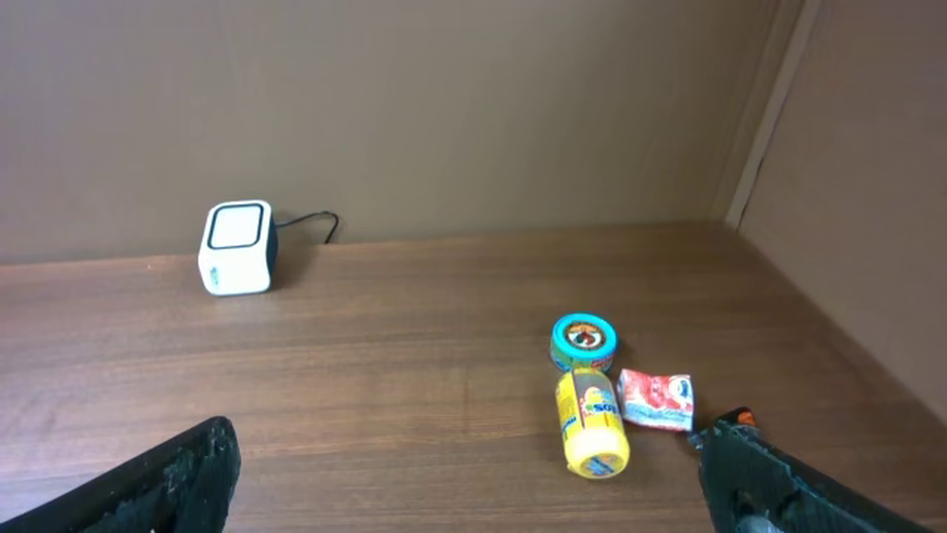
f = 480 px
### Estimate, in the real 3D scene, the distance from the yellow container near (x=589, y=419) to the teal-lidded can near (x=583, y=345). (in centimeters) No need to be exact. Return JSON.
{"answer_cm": 12}

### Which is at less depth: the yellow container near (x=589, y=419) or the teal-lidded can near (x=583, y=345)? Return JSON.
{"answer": "yellow container"}

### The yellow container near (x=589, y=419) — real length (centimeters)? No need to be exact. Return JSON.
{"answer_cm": 10}

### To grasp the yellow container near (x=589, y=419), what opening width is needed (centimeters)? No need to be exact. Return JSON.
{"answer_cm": 5}

